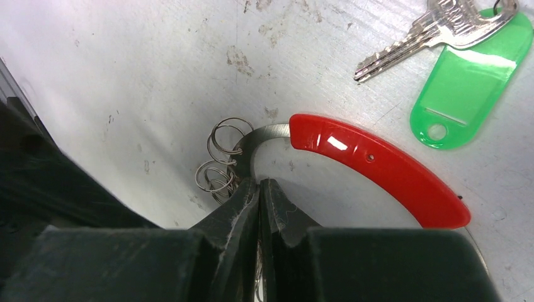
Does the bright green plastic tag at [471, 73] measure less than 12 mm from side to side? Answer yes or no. No
